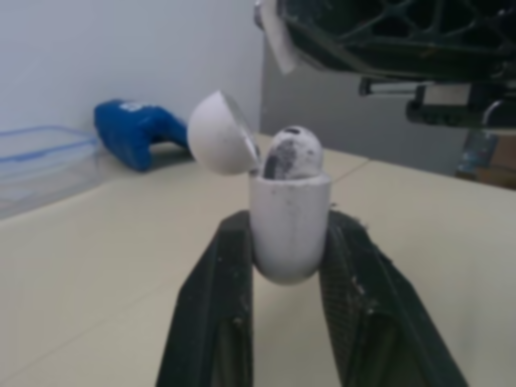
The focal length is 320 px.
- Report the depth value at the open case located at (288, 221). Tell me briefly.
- 7.4 centimetres, roughly.
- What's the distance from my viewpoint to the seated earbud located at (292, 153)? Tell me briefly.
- About 7.3 centimetres from the camera.
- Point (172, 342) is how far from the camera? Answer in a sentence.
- It's roughly 5.7 centimetres from the lens.
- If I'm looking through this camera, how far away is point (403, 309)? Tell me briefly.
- Roughly 6.0 centimetres.
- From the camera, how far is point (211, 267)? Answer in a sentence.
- The depth is 6.7 centimetres.
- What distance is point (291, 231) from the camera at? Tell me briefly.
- 7.4 centimetres, roughly.
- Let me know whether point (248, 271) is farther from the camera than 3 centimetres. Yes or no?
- Yes
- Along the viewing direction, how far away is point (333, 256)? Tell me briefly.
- Looks like 7.3 centimetres.
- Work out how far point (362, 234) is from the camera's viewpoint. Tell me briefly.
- Maybe 7.6 centimetres.
